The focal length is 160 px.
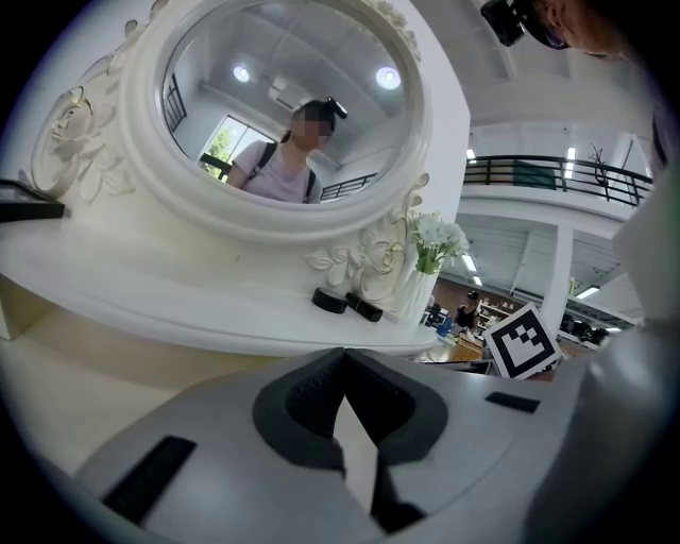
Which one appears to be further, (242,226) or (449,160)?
(449,160)

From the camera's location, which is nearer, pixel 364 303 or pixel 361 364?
pixel 361 364

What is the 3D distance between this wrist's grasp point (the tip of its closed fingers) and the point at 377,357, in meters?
0.023

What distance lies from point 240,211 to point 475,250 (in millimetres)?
4587

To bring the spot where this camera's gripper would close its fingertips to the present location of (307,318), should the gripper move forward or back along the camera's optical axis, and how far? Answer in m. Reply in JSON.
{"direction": "forward", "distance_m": 0.043}

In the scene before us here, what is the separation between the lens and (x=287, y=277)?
8.12 inches

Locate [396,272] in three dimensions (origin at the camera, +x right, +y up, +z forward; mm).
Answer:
(115, -7, 330)

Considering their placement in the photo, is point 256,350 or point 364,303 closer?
point 256,350

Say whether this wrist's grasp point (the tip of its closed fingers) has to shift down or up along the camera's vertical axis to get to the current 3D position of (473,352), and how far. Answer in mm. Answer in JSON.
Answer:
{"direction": "down", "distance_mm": 265}

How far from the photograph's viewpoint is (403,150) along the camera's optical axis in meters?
0.269

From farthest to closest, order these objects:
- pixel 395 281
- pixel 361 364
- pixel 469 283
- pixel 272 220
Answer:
pixel 469 283 > pixel 395 281 > pixel 272 220 > pixel 361 364

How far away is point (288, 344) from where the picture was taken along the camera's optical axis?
3.94 inches

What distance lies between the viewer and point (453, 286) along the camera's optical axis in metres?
4.577

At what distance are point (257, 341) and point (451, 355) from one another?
771 mm

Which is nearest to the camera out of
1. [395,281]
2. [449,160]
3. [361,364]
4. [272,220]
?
[361,364]

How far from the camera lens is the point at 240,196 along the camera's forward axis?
0.139 metres

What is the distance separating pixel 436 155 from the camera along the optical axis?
377mm

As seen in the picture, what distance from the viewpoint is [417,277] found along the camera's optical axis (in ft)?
1.206

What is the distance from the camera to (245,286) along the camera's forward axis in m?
0.166

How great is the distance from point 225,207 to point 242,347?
0.132 metres

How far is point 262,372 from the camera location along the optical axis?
0.072 m

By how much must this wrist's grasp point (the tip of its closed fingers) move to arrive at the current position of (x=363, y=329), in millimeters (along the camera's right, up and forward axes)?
(17, -19, 71)

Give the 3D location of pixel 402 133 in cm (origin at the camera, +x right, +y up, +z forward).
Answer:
(13.0, 29.9, 27.6)

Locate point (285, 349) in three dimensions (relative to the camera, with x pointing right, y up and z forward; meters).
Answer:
(-0.039, -0.054, 0.098)

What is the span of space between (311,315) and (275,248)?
0.091 metres

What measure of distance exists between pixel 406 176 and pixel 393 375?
31.7 centimetres

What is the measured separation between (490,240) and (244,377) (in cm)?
396.1
